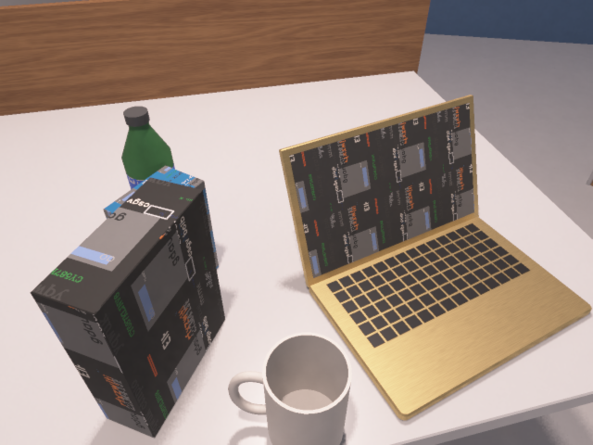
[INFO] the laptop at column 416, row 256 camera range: 65cm
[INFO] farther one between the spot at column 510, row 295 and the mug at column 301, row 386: the spot at column 510, row 295
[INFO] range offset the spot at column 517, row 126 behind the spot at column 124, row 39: 139cm
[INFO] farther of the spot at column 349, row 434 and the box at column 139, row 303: the spot at column 349, row 434
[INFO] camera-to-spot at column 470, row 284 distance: 61cm
